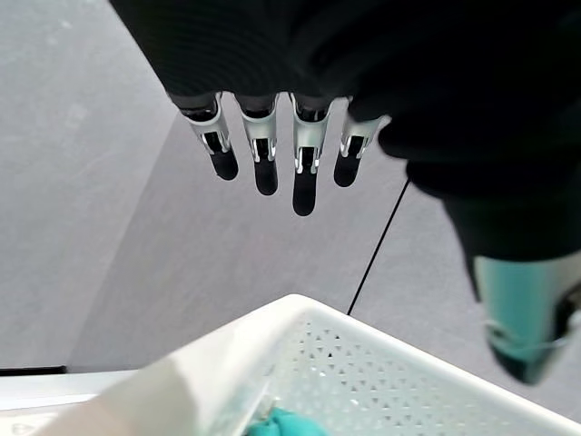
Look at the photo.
Give me the range from the camera to pixel (x=163, y=20). Report lengths in cm.

~8.7 centimeters

Give me the range from the camera to pixel (x=168, y=42). Report lengths in cm.

~9.3 centimeters

Give me the range from the camera to pixel (x=399, y=101). Report lengths in cm.

~8.1 centimeters

Give me the range from the camera to pixel (x=299, y=228). Report lengths in cm.

~61.6 centimeters

Give me the range from the camera to pixel (x=424, y=211). Report lengths in cm.

~51.6 centimeters

Give me the range from the camera to pixel (x=221, y=85). Report lengths in cm.

~10.7 centimeters

From pixel (x=561, y=146), how far is pixel (x=163, y=20) (cm)?

~11.3 centimeters

